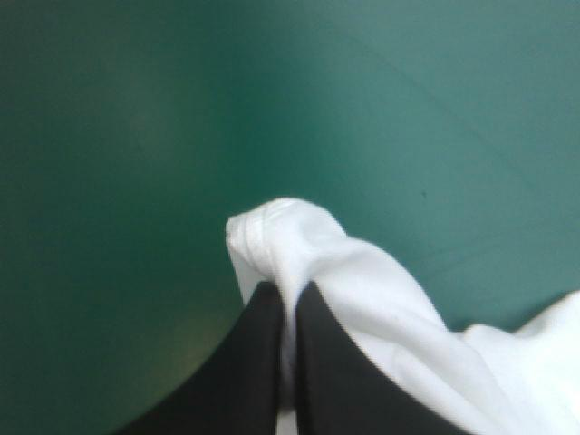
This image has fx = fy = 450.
Seen from the camera, of the spot at pixel (149, 388) and the spot at pixel (75, 111) the further one is the spot at pixel (75, 111).
The distance between the lens and the spot at pixel (219, 236) is 21 cm.
The distance from the camera to the spot at pixel (383, 22) comes out to 21 cm.
From where the picture was taken, the spot at pixel (115, 214) is about 22 cm away.
